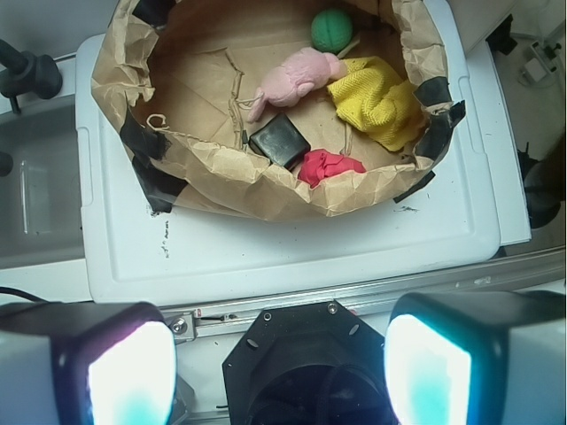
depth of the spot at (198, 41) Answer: 31.0 cm.
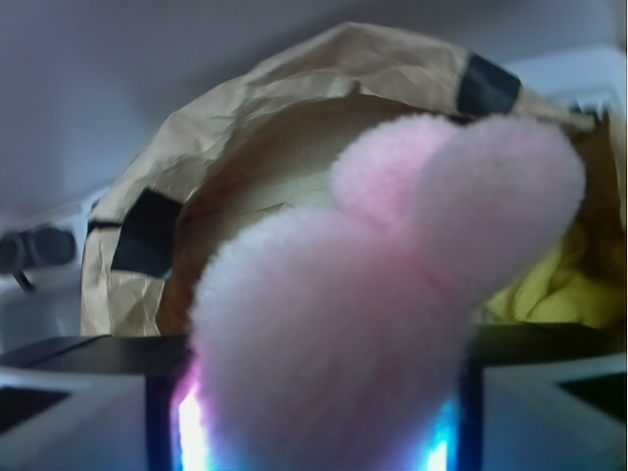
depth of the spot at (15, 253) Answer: 29.4 cm.
